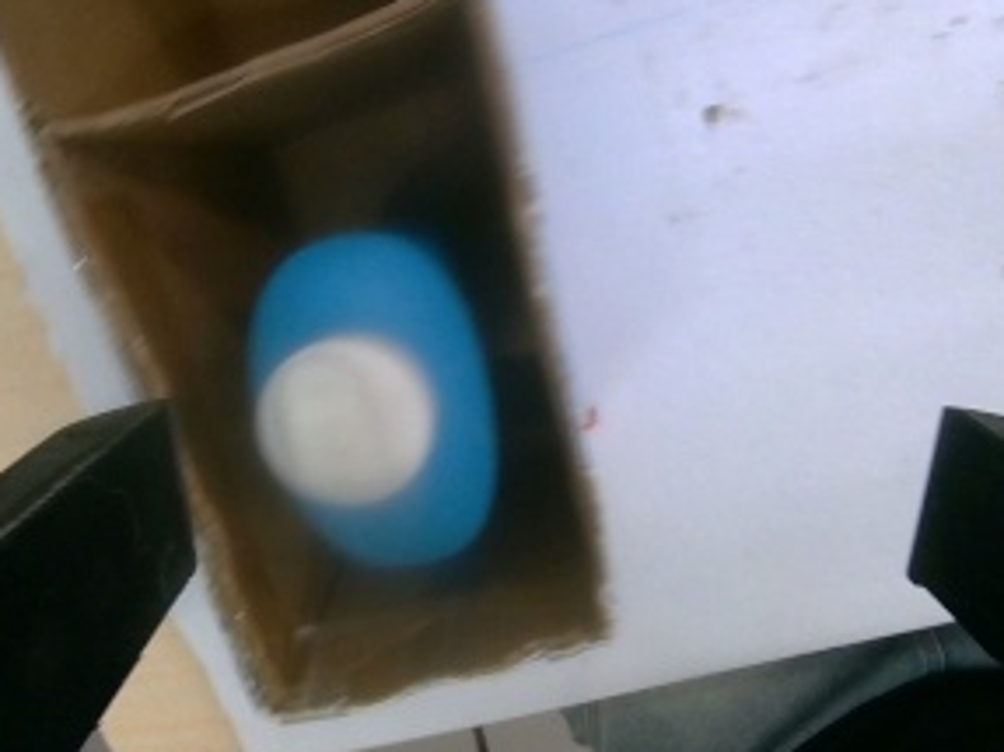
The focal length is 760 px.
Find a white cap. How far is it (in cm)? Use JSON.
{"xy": [344, 407], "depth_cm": 13.6}
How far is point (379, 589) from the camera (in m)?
0.233
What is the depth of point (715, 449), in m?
0.345
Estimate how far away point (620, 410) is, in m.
0.341
